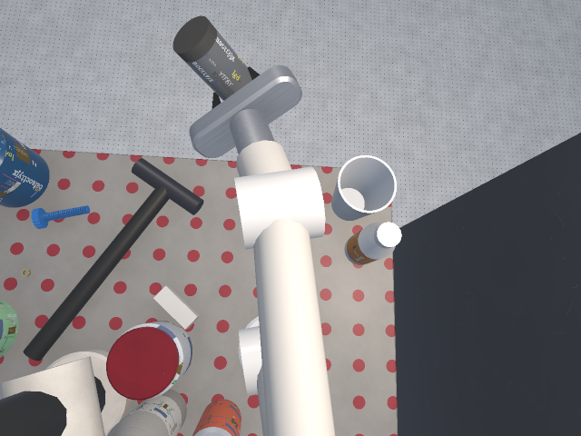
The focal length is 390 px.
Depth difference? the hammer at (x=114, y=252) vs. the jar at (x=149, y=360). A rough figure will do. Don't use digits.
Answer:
four inches
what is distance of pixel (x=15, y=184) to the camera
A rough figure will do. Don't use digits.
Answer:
twenty inches
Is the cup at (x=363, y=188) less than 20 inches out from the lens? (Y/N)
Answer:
N
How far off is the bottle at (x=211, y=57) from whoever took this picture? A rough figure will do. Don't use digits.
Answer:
eighteen inches
